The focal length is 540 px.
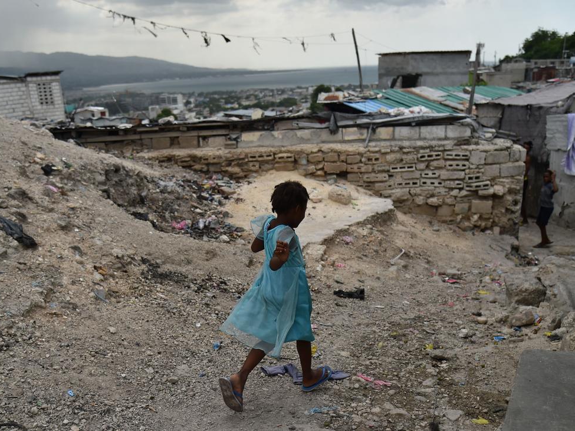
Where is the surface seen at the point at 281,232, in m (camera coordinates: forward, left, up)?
(2.76, 0.03, -0.08)

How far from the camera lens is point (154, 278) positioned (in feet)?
14.4

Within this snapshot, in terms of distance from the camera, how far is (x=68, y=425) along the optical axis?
8.19 ft

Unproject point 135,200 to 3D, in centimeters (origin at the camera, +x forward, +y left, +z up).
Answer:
(634, 180, 18)

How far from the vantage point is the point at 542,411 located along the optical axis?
233cm

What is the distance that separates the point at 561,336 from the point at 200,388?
242cm

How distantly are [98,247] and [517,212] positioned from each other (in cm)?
713

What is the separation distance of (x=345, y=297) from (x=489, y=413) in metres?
2.46

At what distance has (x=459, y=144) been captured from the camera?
8.76m

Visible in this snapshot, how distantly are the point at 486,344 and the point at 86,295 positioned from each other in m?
2.88

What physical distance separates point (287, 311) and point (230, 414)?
62 cm

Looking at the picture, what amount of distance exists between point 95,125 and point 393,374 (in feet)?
26.0

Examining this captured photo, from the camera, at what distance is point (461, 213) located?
8993mm

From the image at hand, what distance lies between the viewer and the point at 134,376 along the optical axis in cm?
309

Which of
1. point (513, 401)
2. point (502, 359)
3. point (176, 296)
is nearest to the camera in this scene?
point (513, 401)

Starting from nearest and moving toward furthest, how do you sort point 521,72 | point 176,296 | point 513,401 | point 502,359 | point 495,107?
point 513,401 < point 502,359 < point 176,296 < point 495,107 < point 521,72

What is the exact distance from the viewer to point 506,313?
4.51 metres

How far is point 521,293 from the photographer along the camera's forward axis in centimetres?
461

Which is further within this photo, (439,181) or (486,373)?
(439,181)

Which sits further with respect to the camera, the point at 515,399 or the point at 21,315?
the point at 21,315

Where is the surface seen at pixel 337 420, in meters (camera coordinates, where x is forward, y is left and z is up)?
(2.77, -0.26, -1.05)

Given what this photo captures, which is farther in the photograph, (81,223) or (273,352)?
(81,223)

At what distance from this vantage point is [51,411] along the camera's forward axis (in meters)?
2.54
